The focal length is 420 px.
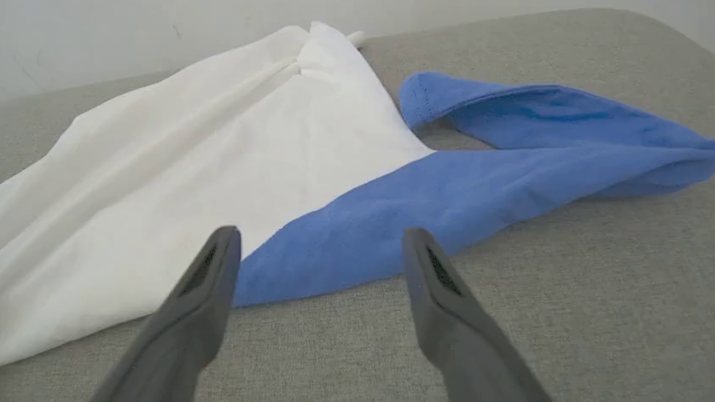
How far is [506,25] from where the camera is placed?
0.43 meters

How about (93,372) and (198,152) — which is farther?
(198,152)

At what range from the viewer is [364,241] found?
208mm

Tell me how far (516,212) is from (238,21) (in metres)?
0.51

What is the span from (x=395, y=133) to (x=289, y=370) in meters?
0.17

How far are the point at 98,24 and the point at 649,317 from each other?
2.266 ft

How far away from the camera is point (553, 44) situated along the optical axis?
1.277 ft

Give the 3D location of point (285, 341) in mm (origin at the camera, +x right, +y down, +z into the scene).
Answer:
(-36, 69, 207)

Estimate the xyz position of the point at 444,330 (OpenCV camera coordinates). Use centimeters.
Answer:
(1.7, 2.6, 8.6)

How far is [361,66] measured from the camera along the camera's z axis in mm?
352

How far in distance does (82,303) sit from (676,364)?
27.9 centimetres

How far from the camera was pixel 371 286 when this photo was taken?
0.725 ft

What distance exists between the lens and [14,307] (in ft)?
0.74

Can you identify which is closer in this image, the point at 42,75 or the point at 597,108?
the point at 597,108

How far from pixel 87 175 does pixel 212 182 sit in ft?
0.33

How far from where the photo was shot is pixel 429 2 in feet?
1.87

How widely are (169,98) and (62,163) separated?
9.5 centimetres

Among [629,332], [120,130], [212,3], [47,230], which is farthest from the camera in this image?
[212,3]

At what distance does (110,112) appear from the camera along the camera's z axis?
316mm

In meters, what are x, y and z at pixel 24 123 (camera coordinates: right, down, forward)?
(-0.338, -0.078, 0.395)

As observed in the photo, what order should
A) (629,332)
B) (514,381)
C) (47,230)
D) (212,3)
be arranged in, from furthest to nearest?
1. (212,3)
2. (47,230)
3. (629,332)
4. (514,381)

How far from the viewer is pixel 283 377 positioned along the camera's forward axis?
0.646ft

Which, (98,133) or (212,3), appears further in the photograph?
(212,3)
